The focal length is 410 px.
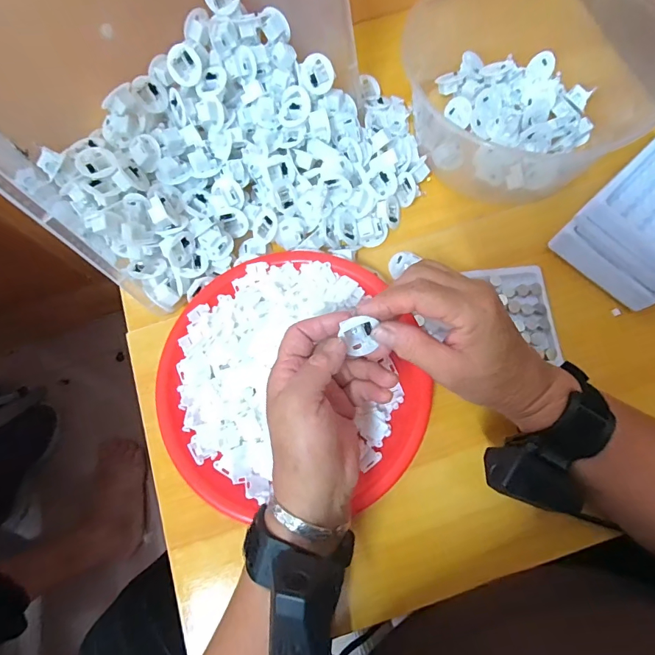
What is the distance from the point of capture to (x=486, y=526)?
344 millimetres

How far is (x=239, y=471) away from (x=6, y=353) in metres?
0.839

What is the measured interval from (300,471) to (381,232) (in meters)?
0.249

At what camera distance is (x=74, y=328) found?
3.088ft

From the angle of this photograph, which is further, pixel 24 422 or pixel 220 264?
pixel 24 422

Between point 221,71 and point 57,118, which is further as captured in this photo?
point 57,118

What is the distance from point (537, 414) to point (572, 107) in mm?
335

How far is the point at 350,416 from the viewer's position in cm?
31.9

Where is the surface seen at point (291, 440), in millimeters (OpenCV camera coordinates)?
(-22, 69, 255)

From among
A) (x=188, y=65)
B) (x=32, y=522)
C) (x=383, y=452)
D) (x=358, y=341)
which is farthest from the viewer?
(x=32, y=522)

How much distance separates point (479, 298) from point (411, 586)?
0.782ft

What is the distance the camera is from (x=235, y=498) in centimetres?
33.5

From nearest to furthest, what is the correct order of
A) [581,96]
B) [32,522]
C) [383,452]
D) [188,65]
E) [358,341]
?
1. [358,341]
2. [383,452]
3. [188,65]
4. [581,96]
5. [32,522]

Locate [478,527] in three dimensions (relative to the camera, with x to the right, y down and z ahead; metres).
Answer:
(0.126, 0.166, 0.345)

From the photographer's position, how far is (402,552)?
339 millimetres

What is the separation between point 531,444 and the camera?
0.295 m

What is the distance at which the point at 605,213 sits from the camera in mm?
328

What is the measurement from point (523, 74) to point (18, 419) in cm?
96.7

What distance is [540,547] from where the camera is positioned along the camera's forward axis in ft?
1.089

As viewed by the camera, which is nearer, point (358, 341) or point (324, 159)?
point (358, 341)

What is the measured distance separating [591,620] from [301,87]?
515 millimetres

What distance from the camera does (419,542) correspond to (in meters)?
0.343

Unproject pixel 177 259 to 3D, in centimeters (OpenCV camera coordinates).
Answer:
(-13.6, -6.2, 37.6)
